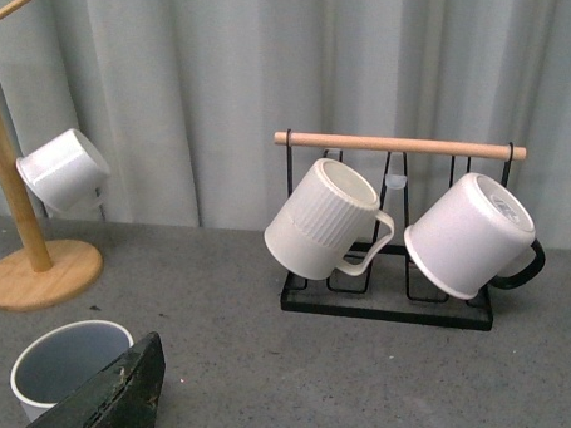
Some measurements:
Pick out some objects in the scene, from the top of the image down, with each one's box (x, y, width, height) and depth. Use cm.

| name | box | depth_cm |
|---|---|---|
| white mug | [16, 129, 94, 83] | 52.0 |
| black mug rack | [275, 131, 251, 200] | 57.8 |
| white mug | [265, 158, 129, 122] | 45.5 |
| white mug | [404, 173, 141, 127] | 43.5 |
| white mug | [10, 320, 123, 102] | 38.5 |

